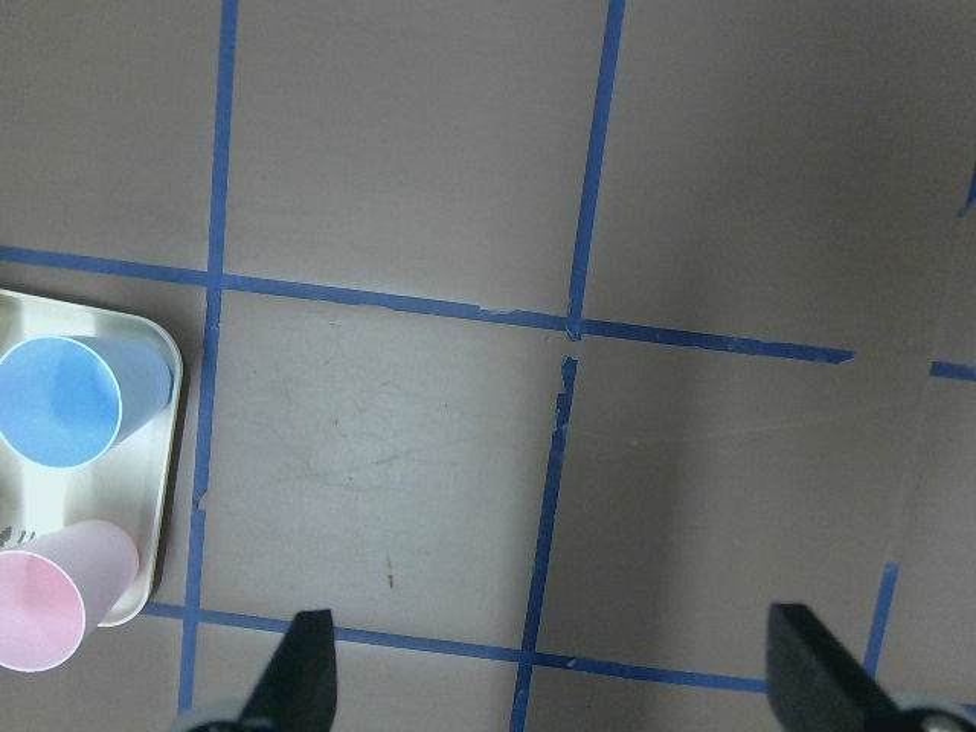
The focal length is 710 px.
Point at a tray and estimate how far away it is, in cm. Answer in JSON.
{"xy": [119, 488], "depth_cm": 49.0}
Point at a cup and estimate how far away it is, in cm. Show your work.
Pixel: (89, 560)
Edge pixels: (69, 526), (69, 656)
Size in pixels = 656 - 526 = 130 px
Physical size ≈ 8.1 cm
Distance from the camera = focal length · physical size / size in pixels = 710 · 8.1 / 130 = 44.2 cm
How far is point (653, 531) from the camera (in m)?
0.49
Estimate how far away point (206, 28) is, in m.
0.45
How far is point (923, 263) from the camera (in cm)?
45.9
